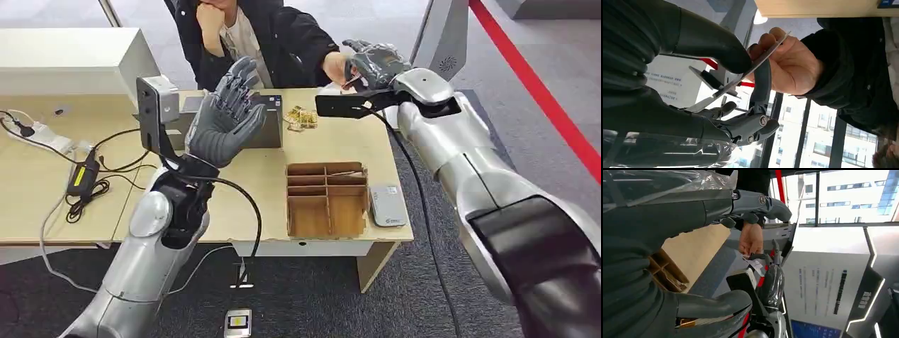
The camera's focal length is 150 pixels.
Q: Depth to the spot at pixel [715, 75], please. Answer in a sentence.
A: The distance from the camera to the spot at pixel [715, 75] is 43.4 in.
